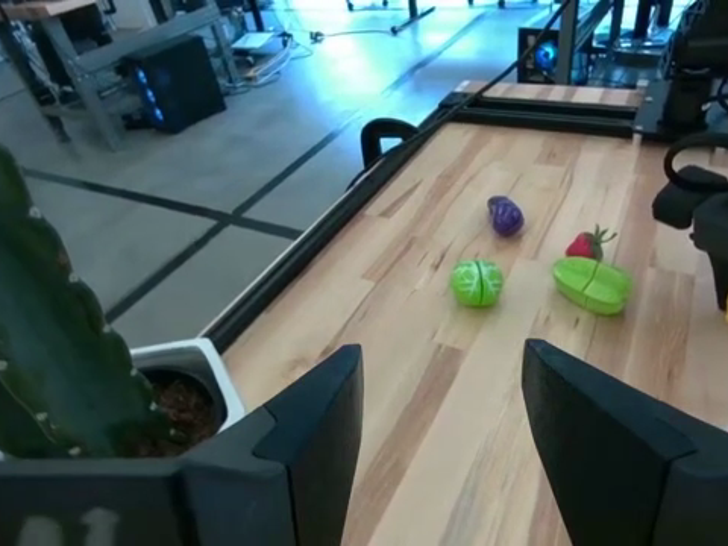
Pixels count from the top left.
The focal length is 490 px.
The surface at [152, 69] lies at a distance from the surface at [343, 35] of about 2.10 meters.
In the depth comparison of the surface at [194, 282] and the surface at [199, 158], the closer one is the surface at [194, 282].
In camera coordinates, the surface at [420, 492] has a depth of 0.36 meters.
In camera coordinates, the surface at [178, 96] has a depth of 3.27 meters.
